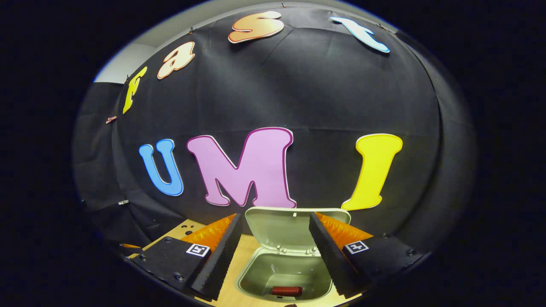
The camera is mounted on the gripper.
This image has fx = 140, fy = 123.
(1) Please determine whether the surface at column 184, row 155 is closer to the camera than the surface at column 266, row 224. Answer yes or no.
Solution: No
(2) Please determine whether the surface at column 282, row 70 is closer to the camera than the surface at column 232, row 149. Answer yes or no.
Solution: Yes
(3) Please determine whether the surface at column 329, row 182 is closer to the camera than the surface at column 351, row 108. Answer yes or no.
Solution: No
